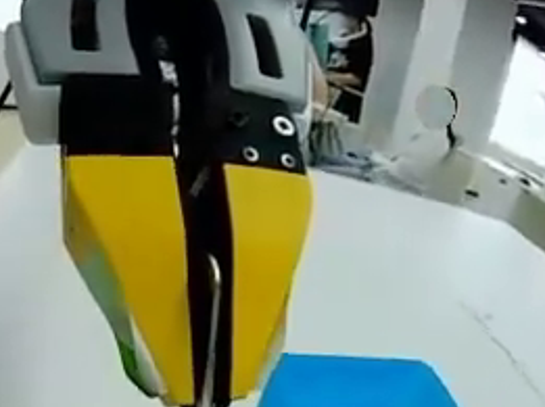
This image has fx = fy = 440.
- From where this photo was taken, how far away is point (406, 53)?
- Somewhere near 4.43m.
- How far is point (383, 228) located from point (249, 140)?
- About 0.62m apart.
- Tell me how far into the scene point (500, 211) sits, measured from the camera.
- Depth: 3.01m.
- Is the distance from the camera to point (383, 228) greater than the distance to point (500, 94)?
- no
- What is the depth value of point (429, 97)?
- Looks like 2.34m.
- How distant is point (393, 36) from point (429, 97)?
- Looks like 2.38m.
